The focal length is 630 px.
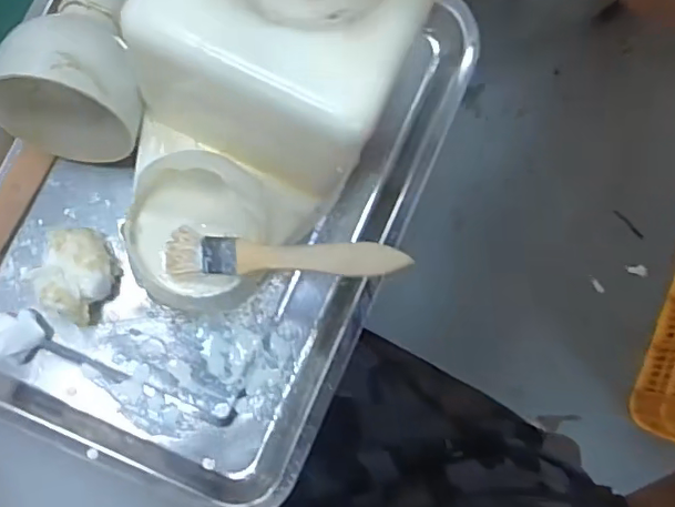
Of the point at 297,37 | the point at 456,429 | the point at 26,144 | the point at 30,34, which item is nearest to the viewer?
the point at 297,37

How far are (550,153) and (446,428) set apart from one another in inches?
35.10

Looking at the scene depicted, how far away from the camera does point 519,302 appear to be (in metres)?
1.29

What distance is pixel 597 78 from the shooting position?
120.6 cm

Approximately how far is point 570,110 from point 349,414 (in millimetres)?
943

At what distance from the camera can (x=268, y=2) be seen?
0.29 m

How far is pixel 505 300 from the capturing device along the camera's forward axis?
1.29 metres

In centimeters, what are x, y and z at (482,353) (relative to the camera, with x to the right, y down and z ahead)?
(29.1, 20.3, 130.0)

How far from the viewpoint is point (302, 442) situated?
401 millimetres

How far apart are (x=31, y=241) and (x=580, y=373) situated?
1.12m

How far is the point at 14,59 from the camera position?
1.081 ft

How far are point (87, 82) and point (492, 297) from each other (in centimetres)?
107.8

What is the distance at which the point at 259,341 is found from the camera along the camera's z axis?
0.42 meters

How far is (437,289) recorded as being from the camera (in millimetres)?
1302

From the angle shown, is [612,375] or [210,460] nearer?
[210,460]

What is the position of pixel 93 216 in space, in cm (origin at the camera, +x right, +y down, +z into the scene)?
(-16.7, -2.5, 41.6)

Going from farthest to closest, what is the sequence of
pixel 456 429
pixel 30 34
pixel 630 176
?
pixel 630 176 > pixel 456 429 > pixel 30 34

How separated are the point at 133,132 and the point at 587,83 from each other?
107.1cm

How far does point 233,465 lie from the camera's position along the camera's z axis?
40.9 centimetres

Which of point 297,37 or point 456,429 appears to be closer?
point 297,37

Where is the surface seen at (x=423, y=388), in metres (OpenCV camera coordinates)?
(0.079, 0.126, 0.591)

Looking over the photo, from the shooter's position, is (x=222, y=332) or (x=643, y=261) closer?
(x=222, y=332)

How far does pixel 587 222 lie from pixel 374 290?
979 millimetres
